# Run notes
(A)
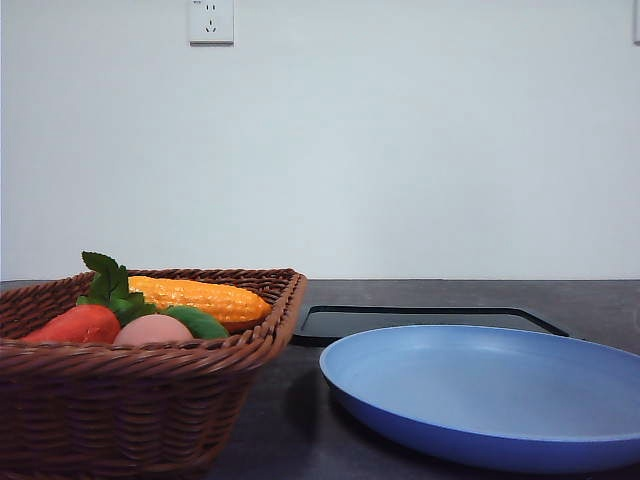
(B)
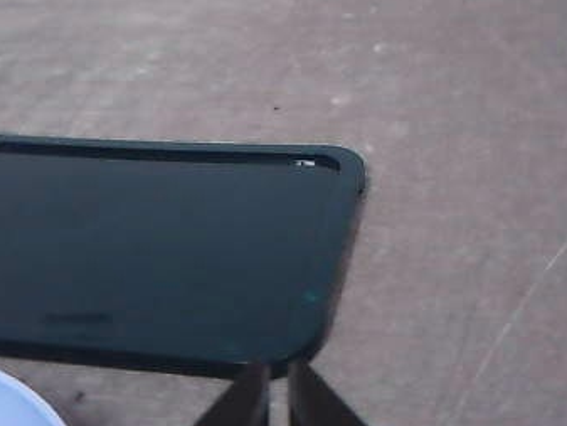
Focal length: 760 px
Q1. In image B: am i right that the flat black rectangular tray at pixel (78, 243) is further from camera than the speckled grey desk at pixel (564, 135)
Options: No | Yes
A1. No

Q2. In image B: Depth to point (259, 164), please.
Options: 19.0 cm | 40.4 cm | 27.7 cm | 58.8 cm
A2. 40.4 cm

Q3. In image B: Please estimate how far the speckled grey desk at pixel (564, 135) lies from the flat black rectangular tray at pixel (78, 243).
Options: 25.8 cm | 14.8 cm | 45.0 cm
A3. 25.8 cm

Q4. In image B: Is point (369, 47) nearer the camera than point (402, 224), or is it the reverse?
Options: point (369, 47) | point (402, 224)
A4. point (402, 224)

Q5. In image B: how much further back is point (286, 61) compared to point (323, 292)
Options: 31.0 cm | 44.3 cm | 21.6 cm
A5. 21.6 cm

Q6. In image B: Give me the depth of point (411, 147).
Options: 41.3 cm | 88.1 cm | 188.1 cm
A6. 41.3 cm

